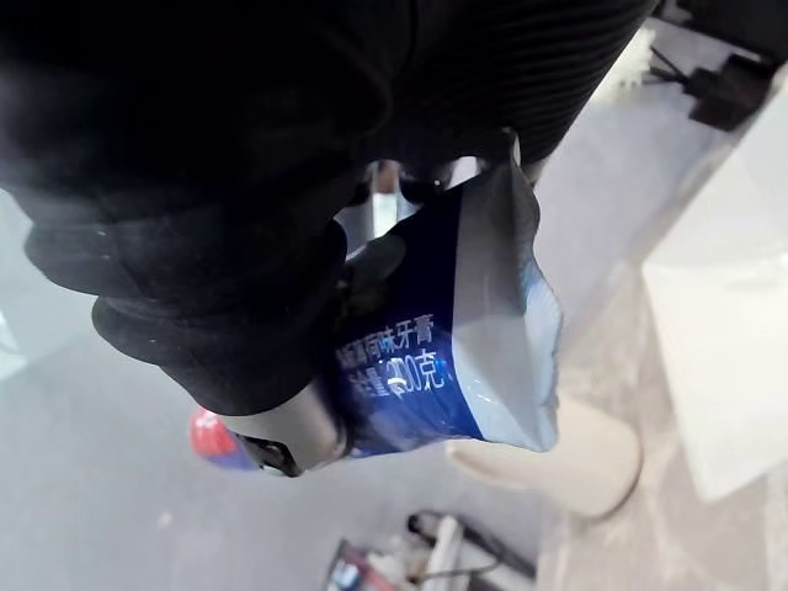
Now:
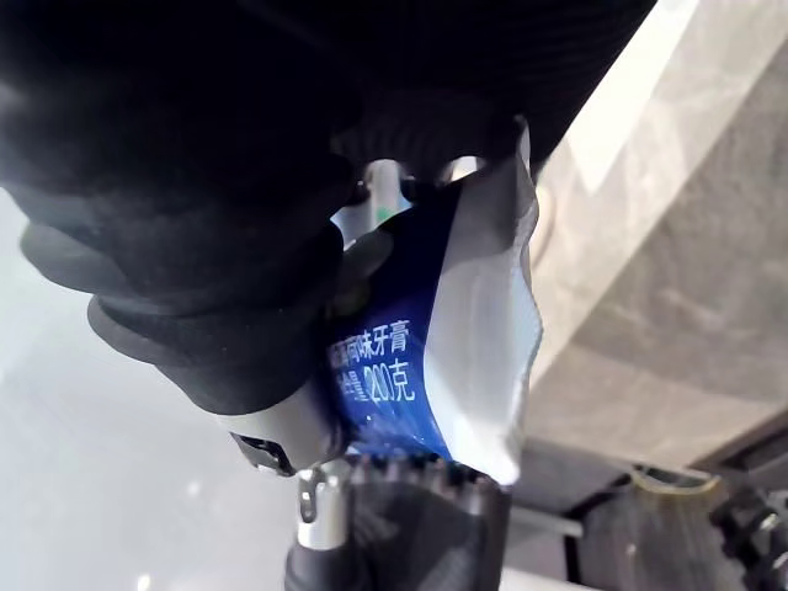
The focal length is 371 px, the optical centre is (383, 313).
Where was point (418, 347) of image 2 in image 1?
moved
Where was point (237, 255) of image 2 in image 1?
on the gripper
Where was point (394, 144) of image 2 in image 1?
on the gripper
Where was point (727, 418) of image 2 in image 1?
out of view
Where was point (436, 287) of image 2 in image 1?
moved
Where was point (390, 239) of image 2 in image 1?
on the gripper
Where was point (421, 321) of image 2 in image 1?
moved
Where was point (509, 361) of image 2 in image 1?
moved
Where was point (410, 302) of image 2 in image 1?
moved
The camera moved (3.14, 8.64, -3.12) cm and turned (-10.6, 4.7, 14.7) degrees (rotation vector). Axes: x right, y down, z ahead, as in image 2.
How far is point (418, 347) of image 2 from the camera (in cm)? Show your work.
In image 1: it moved, so can't triangulate
Estimated depth ~ 8.6 cm
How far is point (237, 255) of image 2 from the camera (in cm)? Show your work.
In image 1: it moves with the camera, so can't triangulate
Estimated depth ~ 5.9 cm
